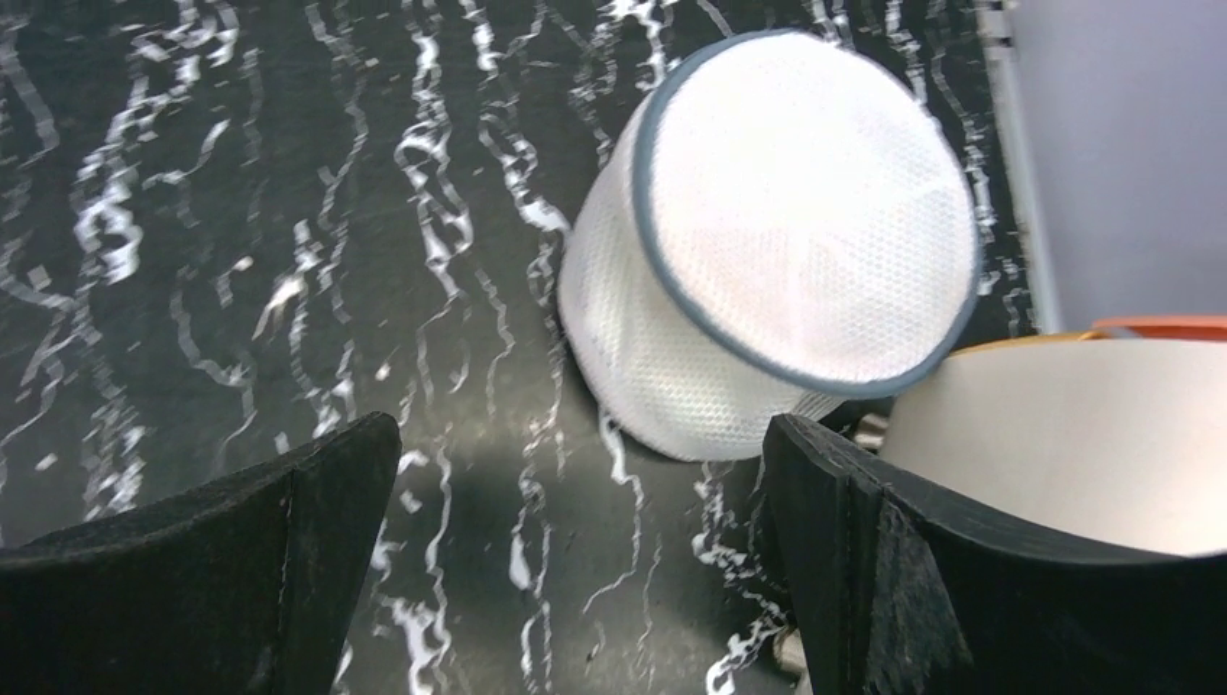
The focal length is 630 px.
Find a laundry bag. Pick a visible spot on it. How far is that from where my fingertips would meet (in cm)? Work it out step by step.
Where the fingertips would meet: at (579, 426), depth ≈ 14.9 cm
Laundry bag: at (773, 254), depth ≈ 25.7 cm
Ahead = object depth − fingertip depth = 25.7 − 14.9 = 10.8 cm
Right of the fingertips ≈ 7.3 cm
Down from the fingertips ≈ -5.8 cm
Distance = √(ahead² + right² + down²) = √(10.8² + 7.3² + (-5.8)²) = 14.3 cm
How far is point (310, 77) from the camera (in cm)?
34.1
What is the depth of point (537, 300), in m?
0.35
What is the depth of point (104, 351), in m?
0.30
